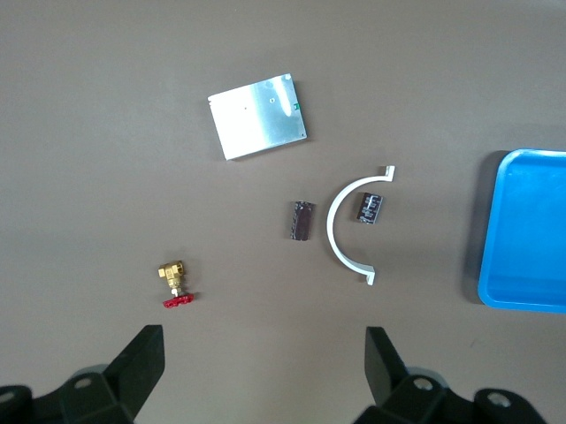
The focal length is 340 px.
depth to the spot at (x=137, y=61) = 547 mm
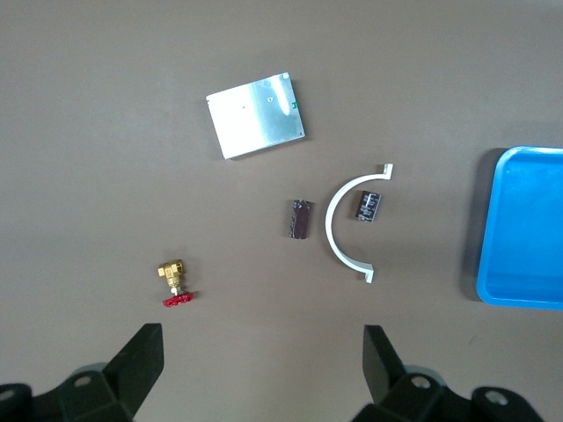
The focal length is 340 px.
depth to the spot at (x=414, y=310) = 604 mm
